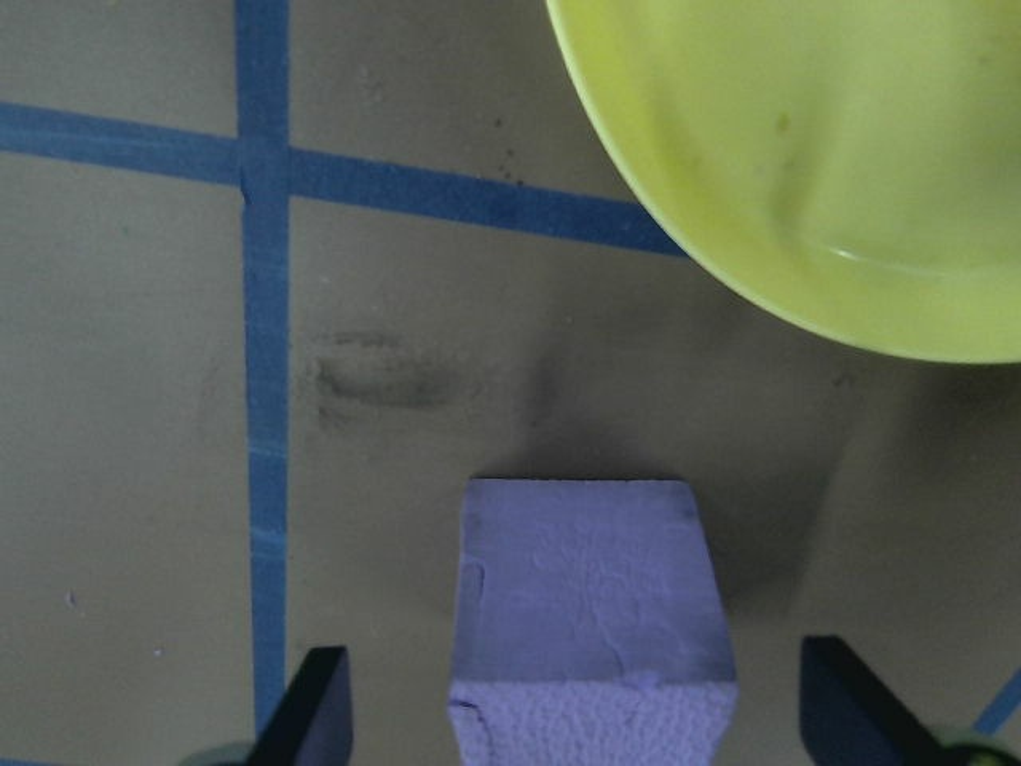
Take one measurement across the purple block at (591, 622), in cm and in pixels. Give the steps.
Real size ≈ 5.6 cm
Edge pixels: (455, 622), (726, 622)
Size in pixels = 726 - 455 = 271 px
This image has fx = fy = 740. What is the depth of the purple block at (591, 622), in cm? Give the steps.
Distance = focal length × real size / size in pixels = 740 × 5.6 / 271 = 15.3 cm
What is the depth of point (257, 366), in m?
0.178
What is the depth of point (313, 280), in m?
0.166
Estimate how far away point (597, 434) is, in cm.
18.7
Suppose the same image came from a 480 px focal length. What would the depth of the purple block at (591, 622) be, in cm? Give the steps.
Distance = focal length × real size / size in pixels = 480 × 5.6 / 271 = 9.9 cm
